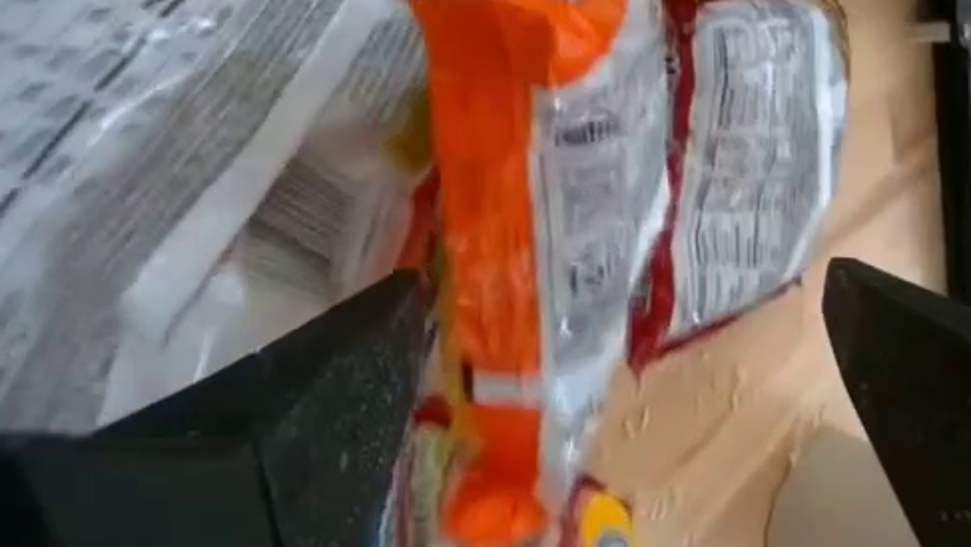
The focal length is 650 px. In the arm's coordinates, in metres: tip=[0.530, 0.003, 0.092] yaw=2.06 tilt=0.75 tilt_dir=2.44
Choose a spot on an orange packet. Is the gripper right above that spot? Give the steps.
Orange packet: at (511, 234)
Going straight down, the gripper lands at: (523, 279)
Error right in the image: about -0.002 m
Error up in the image: about 0.009 m
Image right, in the arm's axes = (cos(yaw), sin(yaw)) = (cos(2.06), sin(2.06)) = (-0.470, 0.883)
Image up, in the arm's axes = (-sin(yaw), cos(yaw)) = (-0.883, -0.470)
Move = error right * image right + error up * image up = -0.002 * (-0.470, 0.883) + 0.009 * (-0.883, -0.470) = (-0.007, -0.006) m
Goal = tip + move = (0.530, 0.003) + (-0.007, -0.006) = (0.523, -0.003) m
Distance to move = sqrt((-0.007)^2 + (-0.006)^2) = 0.009 m
Lined up (within 0.02 m)? 0.009 < 0.02, so yes
